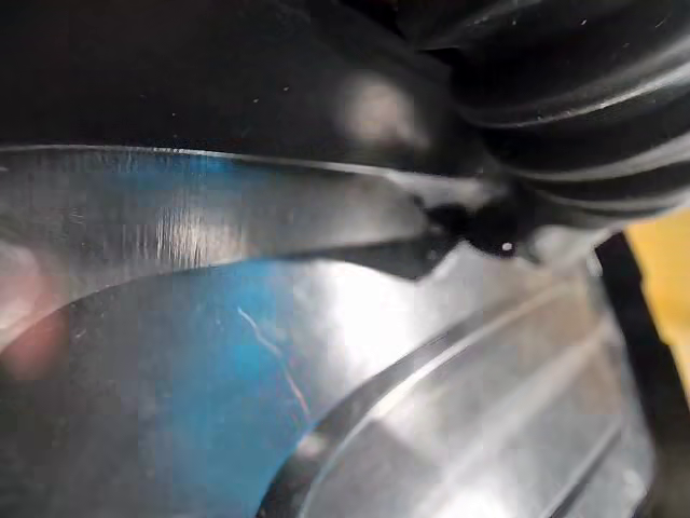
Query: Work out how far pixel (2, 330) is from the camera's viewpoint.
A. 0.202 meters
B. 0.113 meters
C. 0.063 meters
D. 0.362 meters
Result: C. 0.063 meters
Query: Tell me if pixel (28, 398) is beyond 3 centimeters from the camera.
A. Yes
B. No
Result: A. Yes
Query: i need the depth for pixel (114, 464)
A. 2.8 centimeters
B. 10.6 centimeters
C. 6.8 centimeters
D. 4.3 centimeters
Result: C. 6.8 centimeters
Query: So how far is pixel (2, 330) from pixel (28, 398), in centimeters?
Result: 1.4 centimeters
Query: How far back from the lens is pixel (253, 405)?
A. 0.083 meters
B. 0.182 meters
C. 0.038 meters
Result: A. 0.083 meters
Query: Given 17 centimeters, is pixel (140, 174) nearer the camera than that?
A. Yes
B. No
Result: A. Yes
